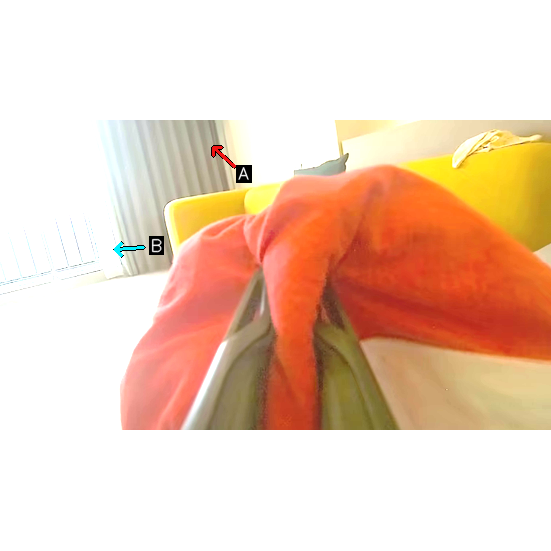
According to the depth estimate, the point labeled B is 3.4 metres from the camera.
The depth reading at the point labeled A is 3.7 metres.
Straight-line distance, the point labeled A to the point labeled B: 1.4 metres.
